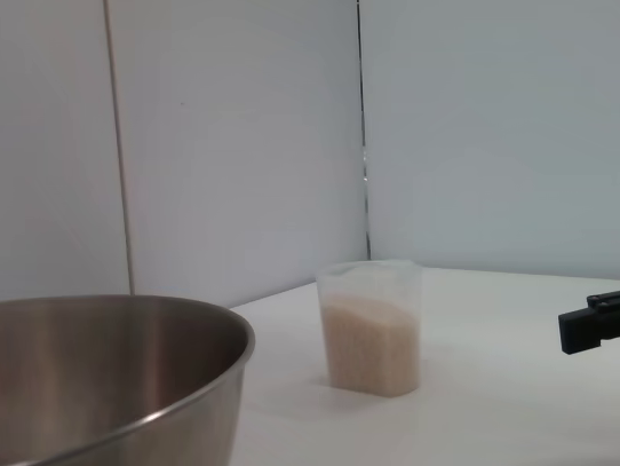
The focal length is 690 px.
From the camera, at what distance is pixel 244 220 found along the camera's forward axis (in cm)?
72.4

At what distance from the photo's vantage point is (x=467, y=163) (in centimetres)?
81.9

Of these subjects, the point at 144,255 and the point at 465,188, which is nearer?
the point at 144,255

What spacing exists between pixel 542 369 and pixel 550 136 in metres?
0.354

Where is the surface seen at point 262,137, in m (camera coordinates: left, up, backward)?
(0.051, 0.102, -0.744)

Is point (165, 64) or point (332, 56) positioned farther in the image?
point (332, 56)

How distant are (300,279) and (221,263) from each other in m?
0.131

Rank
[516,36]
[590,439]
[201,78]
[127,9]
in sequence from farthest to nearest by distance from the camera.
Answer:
[516,36] → [201,78] → [127,9] → [590,439]

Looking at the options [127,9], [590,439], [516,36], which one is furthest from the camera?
[516,36]

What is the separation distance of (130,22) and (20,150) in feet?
0.514

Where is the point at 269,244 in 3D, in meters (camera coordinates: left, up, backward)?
(0.044, -0.012, -0.756)

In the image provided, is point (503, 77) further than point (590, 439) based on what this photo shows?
Yes

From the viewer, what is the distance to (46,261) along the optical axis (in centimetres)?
54.9

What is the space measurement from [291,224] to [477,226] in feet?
0.724

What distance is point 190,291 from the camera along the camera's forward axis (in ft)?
2.187

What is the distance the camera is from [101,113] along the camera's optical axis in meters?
0.584

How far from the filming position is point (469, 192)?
2.693ft

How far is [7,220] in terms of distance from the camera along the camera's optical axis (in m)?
0.523

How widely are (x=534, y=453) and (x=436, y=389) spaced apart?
10.3cm

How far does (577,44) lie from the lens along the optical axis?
724mm

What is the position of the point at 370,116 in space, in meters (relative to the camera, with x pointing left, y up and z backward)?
(-0.077, 0.150, -0.896)

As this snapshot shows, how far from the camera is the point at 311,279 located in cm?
82.0

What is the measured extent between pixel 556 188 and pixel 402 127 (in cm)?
20.6
